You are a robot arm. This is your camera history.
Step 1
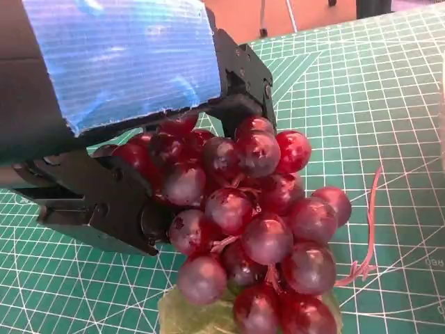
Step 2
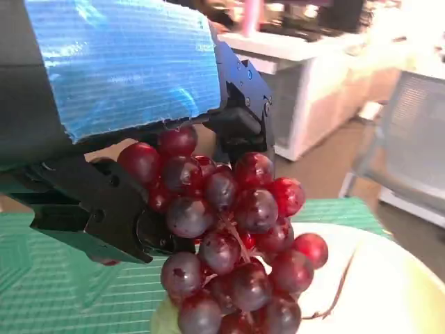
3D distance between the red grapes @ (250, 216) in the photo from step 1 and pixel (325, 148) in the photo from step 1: 9.5 cm
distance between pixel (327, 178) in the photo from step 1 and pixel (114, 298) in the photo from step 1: 13.7 cm
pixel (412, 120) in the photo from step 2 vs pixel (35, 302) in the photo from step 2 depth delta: 54.2 cm
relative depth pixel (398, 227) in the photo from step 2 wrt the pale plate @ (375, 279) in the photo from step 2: 110.6 cm
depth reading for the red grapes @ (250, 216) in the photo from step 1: 10.2 cm
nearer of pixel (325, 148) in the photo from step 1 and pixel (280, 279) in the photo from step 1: pixel (280, 279) in the photo from step 1
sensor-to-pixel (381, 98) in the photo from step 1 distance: 18.7 cm
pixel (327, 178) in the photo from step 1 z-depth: 15.8 cm
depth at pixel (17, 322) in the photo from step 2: 26.3 cm
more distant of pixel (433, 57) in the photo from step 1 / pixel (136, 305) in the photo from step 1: pixel (433, 57) in the photo from step 1
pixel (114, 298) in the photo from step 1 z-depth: 14.8 cm
